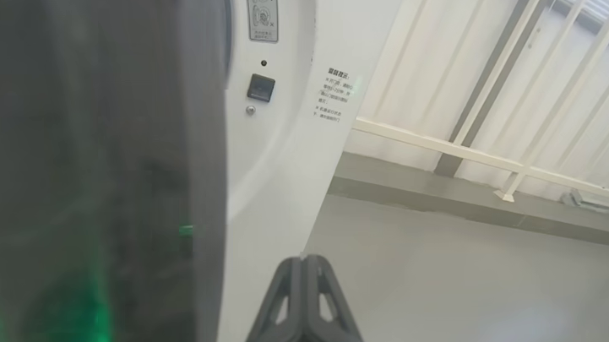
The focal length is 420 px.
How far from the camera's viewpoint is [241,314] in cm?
46.3

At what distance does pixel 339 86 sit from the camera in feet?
1.199

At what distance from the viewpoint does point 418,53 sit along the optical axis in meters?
1.271

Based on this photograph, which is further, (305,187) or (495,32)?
(495,32)

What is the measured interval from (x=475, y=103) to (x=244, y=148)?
1.175 m

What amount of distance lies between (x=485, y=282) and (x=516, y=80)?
676mm

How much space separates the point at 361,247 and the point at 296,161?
707 mm

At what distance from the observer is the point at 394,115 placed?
1365 millimetres

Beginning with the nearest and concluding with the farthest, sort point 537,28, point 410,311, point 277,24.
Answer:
point 277,24 → point 410,311 → point 537,28

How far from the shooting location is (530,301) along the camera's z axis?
1.079 meters

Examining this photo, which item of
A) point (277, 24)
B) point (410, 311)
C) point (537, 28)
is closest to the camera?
point (277, 24)

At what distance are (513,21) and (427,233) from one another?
0.682 metres

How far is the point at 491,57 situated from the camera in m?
1.316

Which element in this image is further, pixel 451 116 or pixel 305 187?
pixel 451 116

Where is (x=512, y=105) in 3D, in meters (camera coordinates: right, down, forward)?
(0.695, -0.218, 1.410)

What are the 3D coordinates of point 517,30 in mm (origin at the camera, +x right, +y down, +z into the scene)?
(637, -421, 1267)

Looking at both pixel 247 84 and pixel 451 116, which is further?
pixel 451 116

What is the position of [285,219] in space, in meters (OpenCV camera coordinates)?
(-0.019, 0.049, 0.414)

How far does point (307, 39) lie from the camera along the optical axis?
348 mm

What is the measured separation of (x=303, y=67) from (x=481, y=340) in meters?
0.772

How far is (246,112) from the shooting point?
0.366 metres

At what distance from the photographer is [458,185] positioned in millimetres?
1540

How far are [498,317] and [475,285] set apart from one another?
0.364 feet
